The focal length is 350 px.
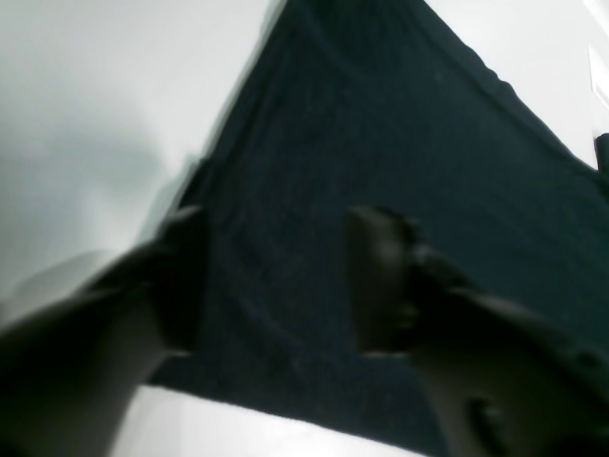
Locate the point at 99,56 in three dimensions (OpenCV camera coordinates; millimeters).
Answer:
(-99, -83, 161)

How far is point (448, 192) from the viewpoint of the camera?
265mm

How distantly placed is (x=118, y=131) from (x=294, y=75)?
0.372 ft

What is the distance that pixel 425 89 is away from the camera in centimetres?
28.6

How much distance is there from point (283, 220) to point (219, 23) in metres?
0.124

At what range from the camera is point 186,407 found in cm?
14.3

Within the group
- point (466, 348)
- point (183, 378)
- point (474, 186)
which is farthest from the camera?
point (474, 186)

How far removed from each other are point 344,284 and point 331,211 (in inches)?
1.72

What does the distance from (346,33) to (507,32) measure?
0.249m

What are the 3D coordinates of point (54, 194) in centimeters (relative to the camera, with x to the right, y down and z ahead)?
(-10.5, -1.4, 13.8)

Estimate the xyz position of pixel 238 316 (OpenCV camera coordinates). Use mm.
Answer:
(-32, 42, 163)

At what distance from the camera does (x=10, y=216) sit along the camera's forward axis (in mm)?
129

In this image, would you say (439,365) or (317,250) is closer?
(439,365)

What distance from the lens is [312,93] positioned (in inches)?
8.77

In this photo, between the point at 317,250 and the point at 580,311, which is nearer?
the point at 317,250

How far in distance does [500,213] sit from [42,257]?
31.2 cm

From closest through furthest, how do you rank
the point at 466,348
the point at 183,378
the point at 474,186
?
1. the point at 466,348
2. the point at 183,378
3. the point at 474,186

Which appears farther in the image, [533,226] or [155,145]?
[533,226]

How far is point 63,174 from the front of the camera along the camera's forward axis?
0.464 feet

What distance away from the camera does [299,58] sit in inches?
8.87

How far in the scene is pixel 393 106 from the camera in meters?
0.260

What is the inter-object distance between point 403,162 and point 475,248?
0.085m

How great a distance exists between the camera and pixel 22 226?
0.427 feet
